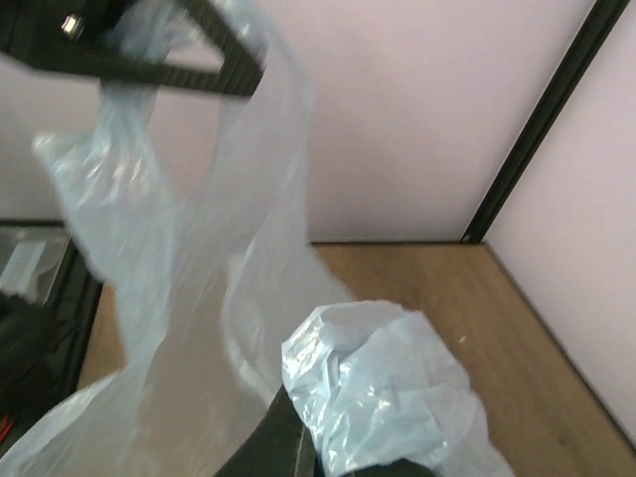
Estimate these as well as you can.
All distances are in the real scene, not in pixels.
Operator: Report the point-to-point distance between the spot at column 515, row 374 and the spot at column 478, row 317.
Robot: The Euclidean distance from the spot at column 515, row 374 to the spot at column 478, row 317 measures 0.105 metres.
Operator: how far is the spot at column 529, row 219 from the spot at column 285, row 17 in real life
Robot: The Euclidean distance from the spot at column 285, row 17 to the spot at column 529, row 219 measures 0.555 metres.
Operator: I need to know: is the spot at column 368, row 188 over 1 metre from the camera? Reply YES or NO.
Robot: NO
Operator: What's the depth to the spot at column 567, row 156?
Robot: The distance from the camera to the spot at column 567, row 156 comes out to 0.649 metres.
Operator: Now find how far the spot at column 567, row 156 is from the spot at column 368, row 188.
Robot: The distance of the spot at column 368, row 188 from the spot at column 567, row 156 is about 0.341 metres.
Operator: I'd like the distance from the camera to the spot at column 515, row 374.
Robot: The spot at column 515, row 374 sits 0.579 metres from the camera.
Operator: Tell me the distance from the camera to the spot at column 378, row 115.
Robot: The distance between the lens and the spot at column 378, row 115 is 0.636 metres.
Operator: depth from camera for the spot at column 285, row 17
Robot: The estimated depth of the spot at column 285, row 17 from the camera is 0.512 metres.
